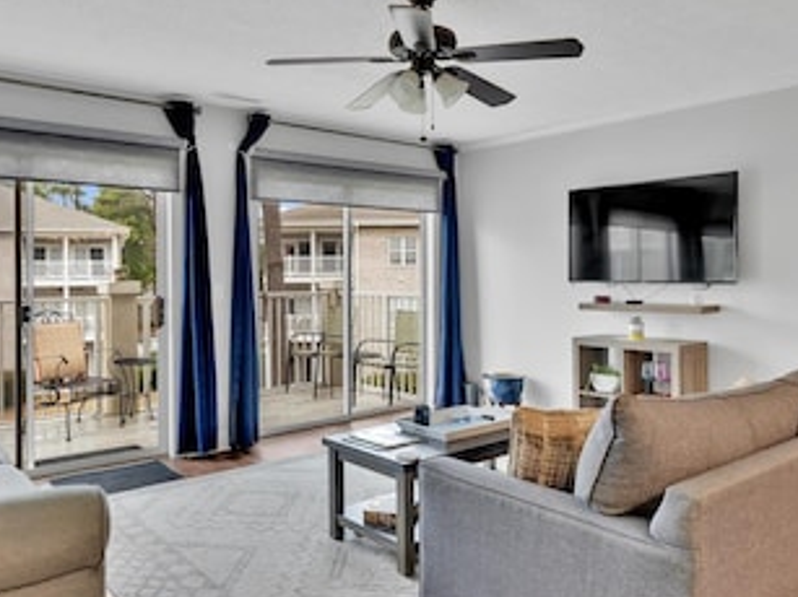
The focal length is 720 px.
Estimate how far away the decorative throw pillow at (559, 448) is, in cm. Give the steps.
Edge pixels: (511, 416), (598, 416)
Actual size ~ 24.7 cm
Size in the image = 598 - 511 = 87 px
Distance from the camera = focal length * actual size / size in the image = 720 * 24.7 / 87 = 204.4 cm
